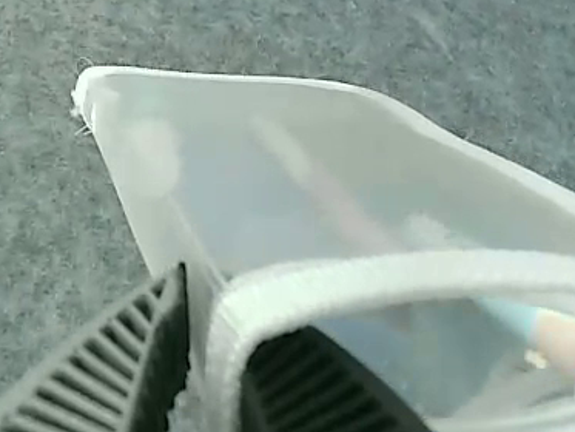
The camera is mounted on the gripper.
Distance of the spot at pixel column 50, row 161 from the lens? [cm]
Roughly 29.9 cm.
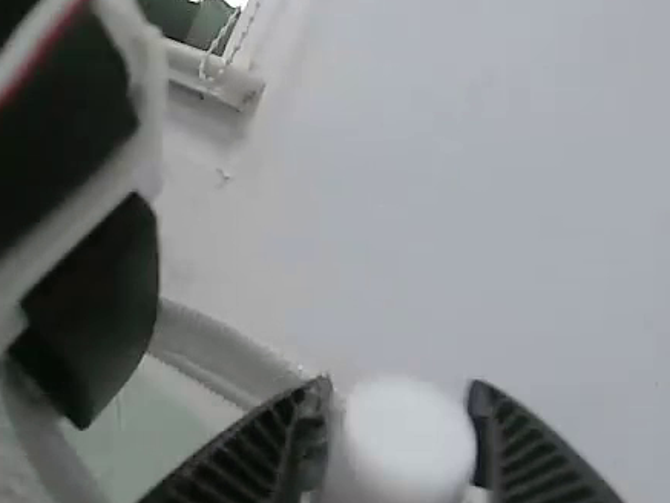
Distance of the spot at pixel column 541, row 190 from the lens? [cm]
Roughly 42.1 cm.
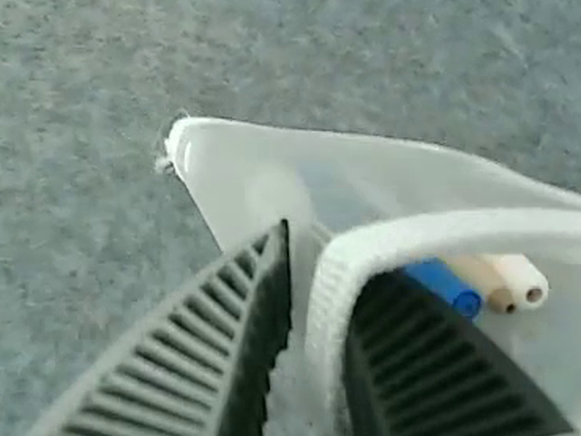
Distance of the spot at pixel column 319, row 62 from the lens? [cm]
Roughly 37.1 cm.
